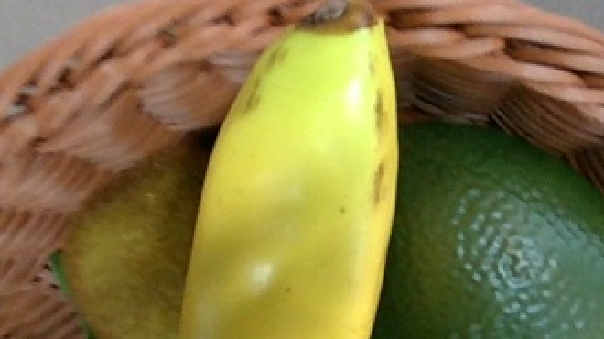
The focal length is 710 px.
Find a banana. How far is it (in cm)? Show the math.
Position in the image: (293, 228)
Edge pixels: (186, 292), (372, 319)
Apparent size = sqrt((372 - 186)**2 + (319 - 292)**2) = 188 px
True size ~ 3.6 cm
Distance = focal length * true size / apparent size = 710 * 3.6 / 188 = 13.6 cm
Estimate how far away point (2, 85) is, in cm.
14.2
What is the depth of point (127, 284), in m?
0.159
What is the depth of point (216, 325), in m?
0.132
